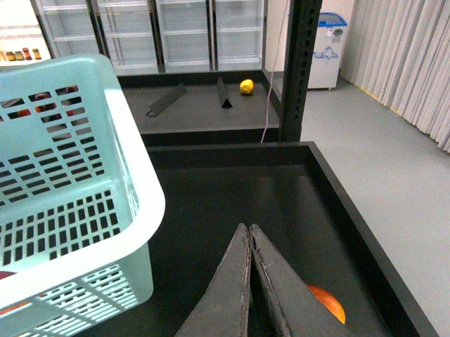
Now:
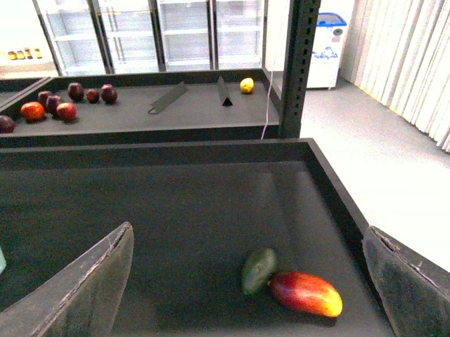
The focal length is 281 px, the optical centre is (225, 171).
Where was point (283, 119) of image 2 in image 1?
[283, 122]
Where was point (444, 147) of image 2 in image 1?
[445, 148]
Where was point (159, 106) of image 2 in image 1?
[157, 108]
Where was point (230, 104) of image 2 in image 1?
[229, 106]
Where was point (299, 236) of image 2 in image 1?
[300, 243]
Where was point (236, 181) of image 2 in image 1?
[236, 185]
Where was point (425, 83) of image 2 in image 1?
[426, 83]
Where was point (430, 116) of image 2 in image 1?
[431, 117]
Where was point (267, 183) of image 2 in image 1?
[267, 188]
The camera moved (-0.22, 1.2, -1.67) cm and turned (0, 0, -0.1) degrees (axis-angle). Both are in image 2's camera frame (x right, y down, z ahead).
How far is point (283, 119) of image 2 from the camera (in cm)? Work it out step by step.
Same point in image 1: (283, 122)
Lens distortion: small
With the camera's turn undone = (283, 122) rotated by (0, 0, 0.1) degrees = (283, 122)
Shift in y = 122 - 119 = 3 px, too small to triangulate
Depth by eye ≈ 86.2 cm
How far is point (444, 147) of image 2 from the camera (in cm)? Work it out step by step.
Same point in image 1: (445, 148)
Lens distortion: small
With the camera's turn undone = (445, 148) rotated by (0, 0, 0.1) degrees = (445, 148)
Shift in x = 445 - 444 = 1 px, too small to triangulate
Depth by eye ≈ 225.4 cm
